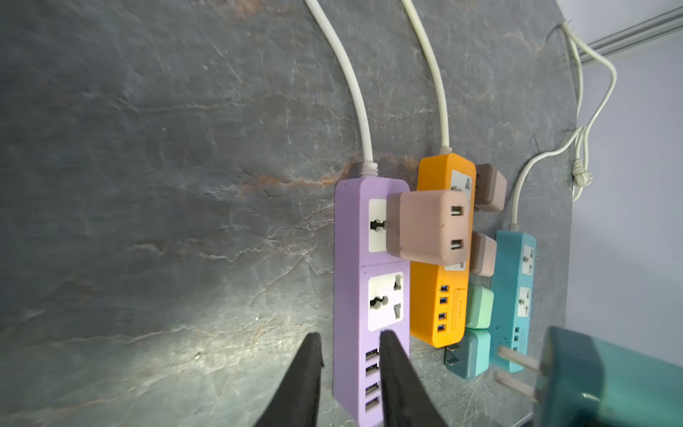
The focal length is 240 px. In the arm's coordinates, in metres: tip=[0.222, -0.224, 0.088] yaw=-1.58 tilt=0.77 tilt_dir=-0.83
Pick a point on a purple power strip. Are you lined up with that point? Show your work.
Purple power strip: pixel (351, 296)
Spot straight below the gripper: (343, 348)
Offset right in the picture ≈ 0.045 m
Offset up in the picture ≈ -0.003 m
Picture right, in the arm's axes = (cos(yaw), sin(yaw)) = (cos(-1.58), sin(-1.58)) = (-0.009, -1.000)
Picture up, in the arm's axes = (-sin(yaw), cos(yaw)) = (1.000, -0.009)
Move = offset right * picture right + offset up * picture up = 0.045 * (-0.009, -1.000) + (-0.003) * (1.000, -0.009) = (-0.003, -0.045) m
New position = tip + move = (0.222, -0.224) + (-0.003, -0.045) = (0.219, -0.269) m
Distance to move = sqrt((-0.003)^2 + (-0.045)^2) = 0.045 m
Lined up (within 0.02 m)? 0.045 >= 0.02, so no
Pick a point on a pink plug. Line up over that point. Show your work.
Pink plug: pixel (431, 225)
Spot straight below the gripper: (343, 348)
Offset right in the picture ≈ 0.065 m
Offset up in the picture ≈ 0.044 m
Picture right, in the arm's axes = (cos(yaw), sin(yaw)) = (cos(-1.58), sin(-1.58)) = (-0.009, -1.000)
Picture up, in the arm's axes = (-sin(yaw), cos(yaw)) = (1.000, -0.009)
Move = offset right * picture right + offset up * picture up = 0.065 * (-0.009, -1.000) + 0.044 * (1.000, -0.009) = (0.043, -0.065) m
New position = tip + move = (0.222, -0.224) + (0.043, -0.065) = (0.265, -0.289) m
Distance to move = sqrt(0.043^2 + (-0.065)^2) = 0.078 m
Lined up before the move (within 0.02 m)? 0.078 >= 0.02, so no
